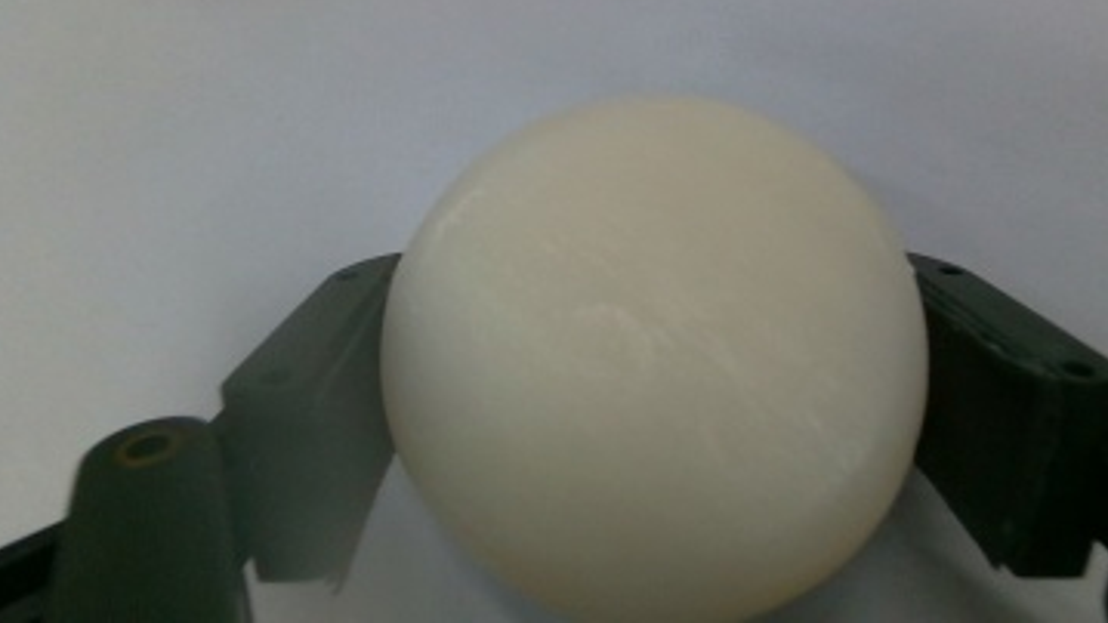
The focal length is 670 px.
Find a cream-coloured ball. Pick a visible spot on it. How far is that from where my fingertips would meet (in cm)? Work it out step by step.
Where the fingertips would meet: pixel (635, 291), depth ≈ 11.2 cm
Cream-coloured ball: pixel (652, 325), depth ≈ 7.0 cm
Forward = object depth - fingertip depth = 7.0 - 11.2 = -4.2 cm
Right of the fingertips ≈ -0.1 cm
Down from the fingertips ≈ 0.1 cm
Distance = sqrt(forward^2 + right^2 + down^2) = sqrt((-4.2)^2 + (-0.1)^2 + 0.1^2) = 4.2 cm
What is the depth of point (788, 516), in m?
0.07
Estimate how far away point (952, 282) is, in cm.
8.5
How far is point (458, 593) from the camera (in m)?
0.10
